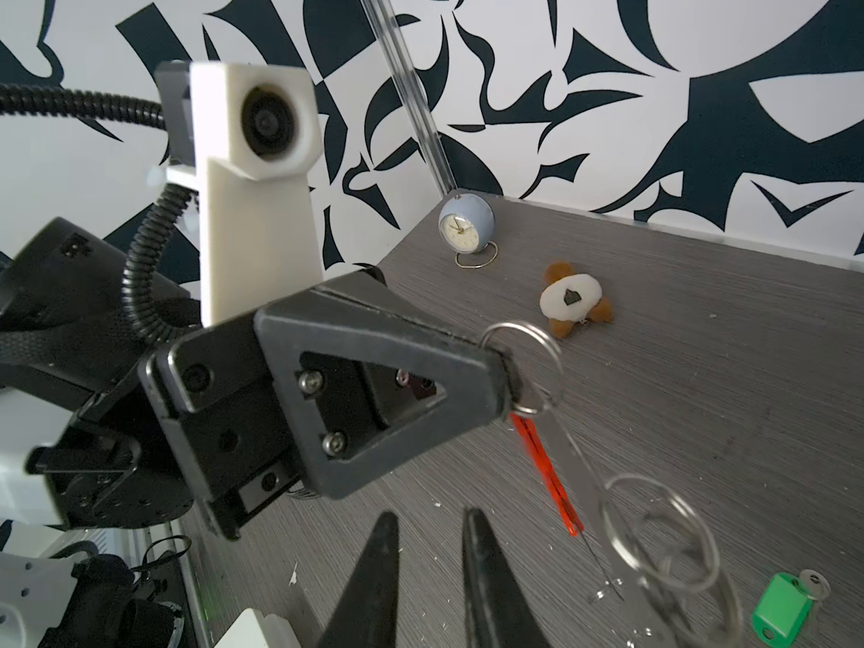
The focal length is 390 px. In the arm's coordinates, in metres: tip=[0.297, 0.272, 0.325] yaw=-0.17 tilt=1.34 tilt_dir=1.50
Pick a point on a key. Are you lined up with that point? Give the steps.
Key: at (780, 609)
Spot straight below the gripper: below the image
Gap right in the image: about 0.139 m
Gap up in the image: about 0.033 m
Image right, in the arm's axes = (cos(yaw), sin(yaw)) = (cos(-0.17), sin(-0.17)) = (0.986, -0.169)
Image up, in the arm's axes = (-sin(yaw), cos(yaw)) = (0.169, 0.986)
Move = gap right * image right + gap up * image up = 0.139 * (0.986, -0.169) + 0.033 * (0.169, 0.986) = (0.143, 0.009) m
Goal = tip + move = (0.297, 0.272) + (0.143, 0.009) = (0.440, 0.281) m
Length of the move = sqrt(0.143^2 + 0.009^2) = 0.143 m
Lined up (within 0.02 m)? 0.143 >= 0.02, so no
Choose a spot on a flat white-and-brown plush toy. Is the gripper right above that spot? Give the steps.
Flat white-and-brown plush toy: at (573, 307)
Spot straight below the gripper: below the image
Gap right in the image: about 0.078 m
Gap up in the image: about 0.320 m
Image right, in the arm's axes = (cos(yaw), sin(yaw)) = (cos(-0.17), sin(-0.17)) = (0.986, -0.169)
Image up, in the arm's axes = (-sin(yaw), cos(yaw)) = (0.169, 0.986)
Move = gap right * image right + gap up * image up = 0.078 * (0.986, -0.169) + 0.320 * (0.169, 0.986) = (0.131, 0.302) m
Goal = tip + move = (0.297, 0.272) + (0.131, 0.302) = (0.428, 0.574) m
Length of the move = sqrt(0.131^2 + 0.302^2) = 0.329 m
Lined up (within 0.02 m)? 0.329 >= 0.02, so no
